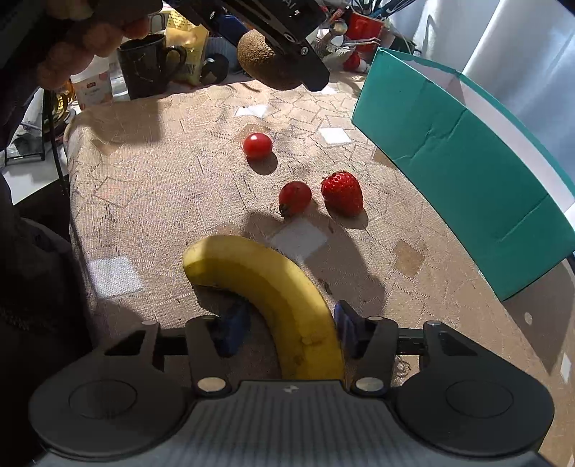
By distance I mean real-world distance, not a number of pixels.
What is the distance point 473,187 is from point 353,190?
118mm

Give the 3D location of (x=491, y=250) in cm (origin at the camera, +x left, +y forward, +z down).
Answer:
(-19.3, 20.5, 0.8)

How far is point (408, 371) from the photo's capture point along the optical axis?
159 millimetres

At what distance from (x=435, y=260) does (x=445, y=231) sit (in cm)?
4.4

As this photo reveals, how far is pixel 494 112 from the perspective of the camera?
0.286 meters

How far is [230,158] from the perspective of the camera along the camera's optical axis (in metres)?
0.241

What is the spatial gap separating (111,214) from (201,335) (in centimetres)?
16.5

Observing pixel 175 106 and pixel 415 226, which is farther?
pixel 175 106

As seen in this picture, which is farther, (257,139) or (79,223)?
(257,139)

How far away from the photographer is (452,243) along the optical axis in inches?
9.25

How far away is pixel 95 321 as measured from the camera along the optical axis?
140 mm

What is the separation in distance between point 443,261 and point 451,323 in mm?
60

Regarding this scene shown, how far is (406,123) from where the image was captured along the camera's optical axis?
0.244 metres

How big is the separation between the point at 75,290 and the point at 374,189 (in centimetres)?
27.5

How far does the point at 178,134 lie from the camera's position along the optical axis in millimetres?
252

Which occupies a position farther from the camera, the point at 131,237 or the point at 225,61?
the point at 225,61

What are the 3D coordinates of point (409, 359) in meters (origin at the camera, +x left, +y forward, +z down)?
(-0.085, 0.164, 0.083)

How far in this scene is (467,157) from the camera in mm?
198

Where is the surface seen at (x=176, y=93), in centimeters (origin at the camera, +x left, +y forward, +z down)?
(16.7, 32.6, -21.9)

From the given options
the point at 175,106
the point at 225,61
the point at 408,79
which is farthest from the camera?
the point at 225,61

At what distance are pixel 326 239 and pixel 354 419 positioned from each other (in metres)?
0.170

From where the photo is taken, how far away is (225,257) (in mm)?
134

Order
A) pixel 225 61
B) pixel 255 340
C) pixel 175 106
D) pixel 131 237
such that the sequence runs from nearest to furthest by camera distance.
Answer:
pixel 255 340
pixel 131 237
pixel 175 106
pixel 225 61
